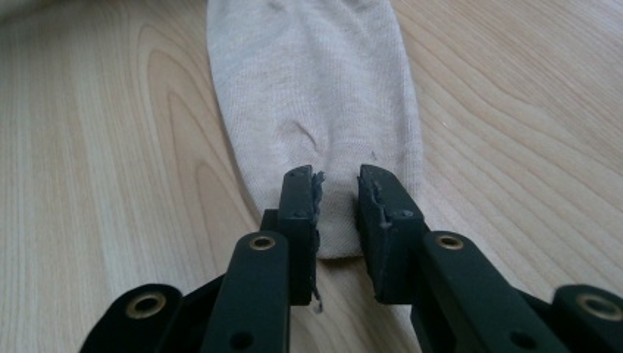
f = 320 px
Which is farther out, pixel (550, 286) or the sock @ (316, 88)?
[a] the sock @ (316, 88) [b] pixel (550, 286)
a
